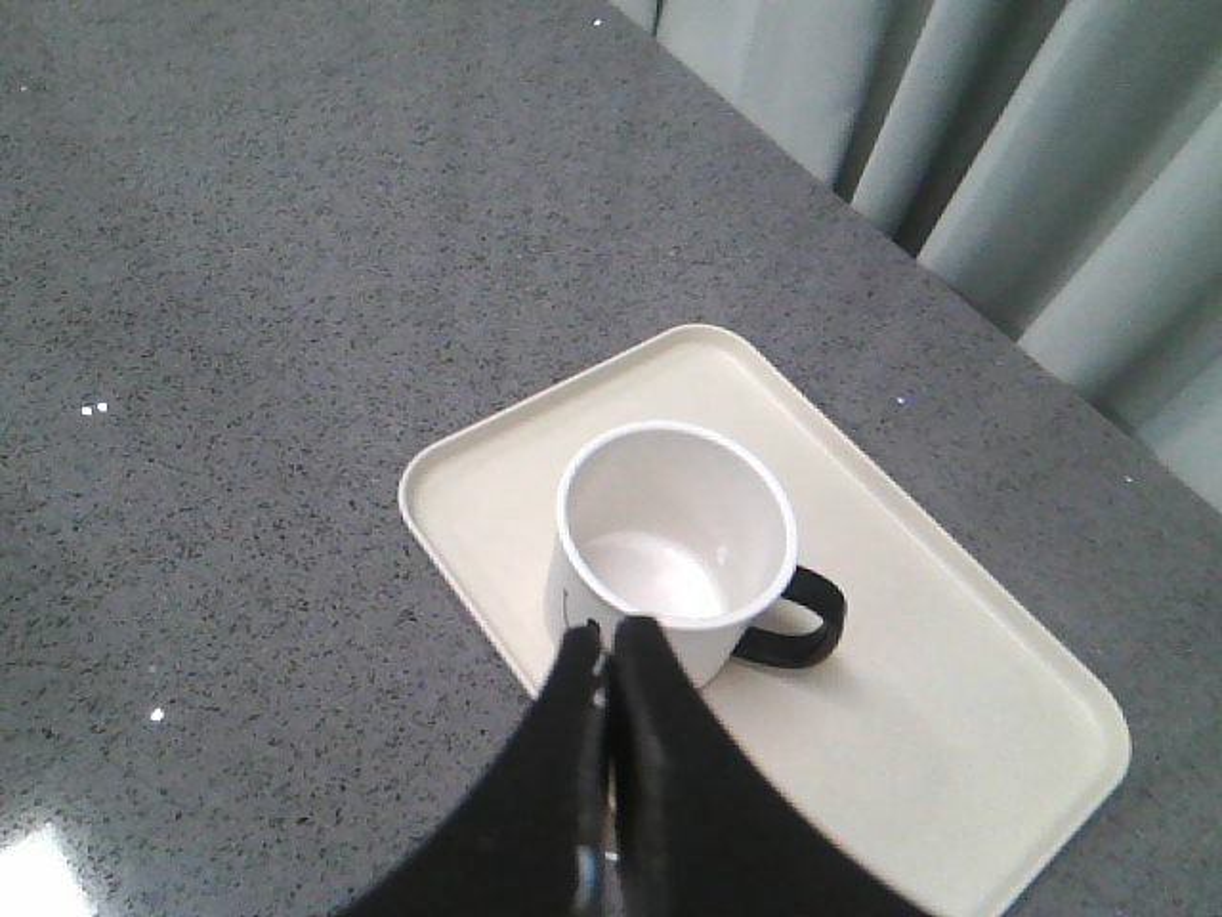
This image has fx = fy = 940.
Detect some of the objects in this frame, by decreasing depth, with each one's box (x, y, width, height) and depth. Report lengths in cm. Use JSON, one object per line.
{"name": "grey curtain", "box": [619, 0, 603, 510], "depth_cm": 54.4}
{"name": "white mug", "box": [546, 420, 300, 266], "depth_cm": 43.9}
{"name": "beige tray", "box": [399, 325, 731, 592], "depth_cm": 41.4}

